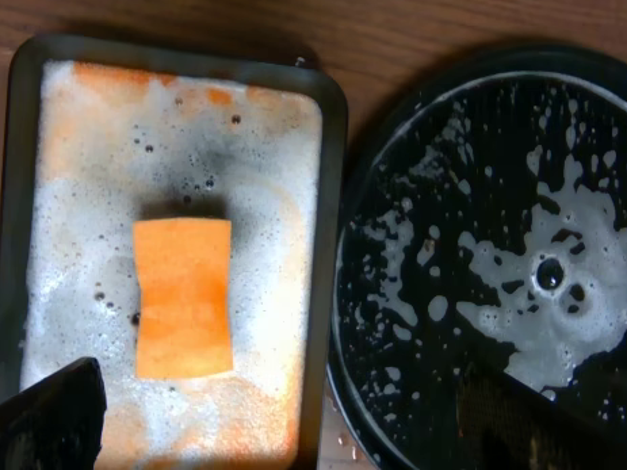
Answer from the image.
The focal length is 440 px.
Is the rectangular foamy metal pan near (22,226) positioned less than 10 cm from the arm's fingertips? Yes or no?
No.
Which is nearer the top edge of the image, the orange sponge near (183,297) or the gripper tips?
The orange sponge near (183,297).
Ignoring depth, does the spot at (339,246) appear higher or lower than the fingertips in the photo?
Higher.
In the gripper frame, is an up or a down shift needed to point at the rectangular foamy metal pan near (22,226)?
Down.
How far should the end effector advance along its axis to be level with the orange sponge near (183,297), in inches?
Roughly 5.5 in.
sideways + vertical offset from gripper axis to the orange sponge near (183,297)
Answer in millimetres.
Left: 56 mm, down: 76 mm.
